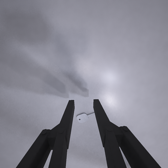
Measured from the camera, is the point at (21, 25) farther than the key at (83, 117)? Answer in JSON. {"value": false}
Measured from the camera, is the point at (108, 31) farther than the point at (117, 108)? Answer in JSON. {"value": false}
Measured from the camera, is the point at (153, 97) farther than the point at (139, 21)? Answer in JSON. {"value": true}
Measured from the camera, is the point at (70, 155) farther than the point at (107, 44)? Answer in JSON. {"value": true}
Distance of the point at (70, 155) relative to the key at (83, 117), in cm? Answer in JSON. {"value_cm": 16.2}
